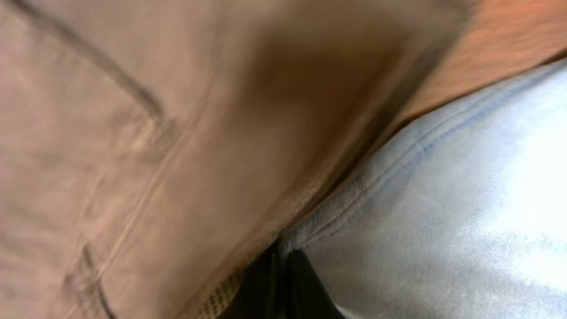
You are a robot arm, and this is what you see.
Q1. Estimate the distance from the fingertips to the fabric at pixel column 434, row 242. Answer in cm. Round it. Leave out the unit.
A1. 7

